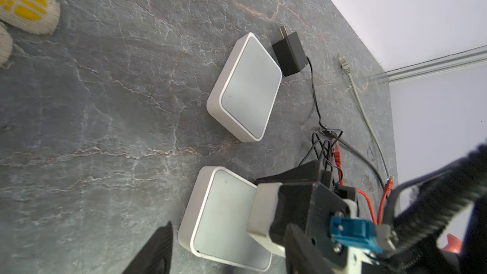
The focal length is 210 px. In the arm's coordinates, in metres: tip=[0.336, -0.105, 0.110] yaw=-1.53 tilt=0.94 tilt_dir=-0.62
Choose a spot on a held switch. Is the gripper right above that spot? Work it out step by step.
Held switch: pixel (219, 213)
Where the gripper would land: (143, 211)
Error right in the image ≈ 0.058 m
Error up in the image ≈ -0.005 m
Image right, in the arm's axes = (cos(yaw), sin(yaw)) = (cos(-1.53), sin(-1.53)) = (0.041, -0.999)
Image up, in the arm's axes = (-sin(yaw), cos(yaw)) = (0.999, 0.041)
Move = error right × image right + error up × image up = 0.058 × (0.041, -0.999) + (-0.005) × (0.999, 0.041) = (-0.003, -0.058) m
Goal = tip + move = (0.336, -0.105) + (-0.003, -0.058) = (0.333, -0.163) m
Length of the move = √((-0.003)² + (-0.058)²) = 0.058 m
Lined up (within 0.02 m)? 0.058 ≥ 0.02, so no
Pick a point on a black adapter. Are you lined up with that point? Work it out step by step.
Black adapter: pixel (290, 52)
Where the gripper would land: (143, 211)
Error right in the image ≈ 0.177 m
Error up in the image ≈ 0.178 m
Image right, in the arm's axes = (cos(yaw), sin(yaw)) = (cos(-1.53), sin(-1.53)) = (0.041, -0.999)
Image up, in the arm's axes = (-sin(yaw), cos(yaw)) = (0.999, 0.041)
Move = error right × image right + error up × image up = 0.177 × (0.041, -0.999) + 0.178 × (0.999, 0.041) = (0.185, -0.170) m
Goal = tip + move = (0.336, -0.105) + (0.185, -0.170) = (0.521, -0.275) m
Length of the move = √(0.185² + (-0.170)²) = 0.251 m
Lined up (within 0.02 m)? 0.251 ≥ 0.02, so no
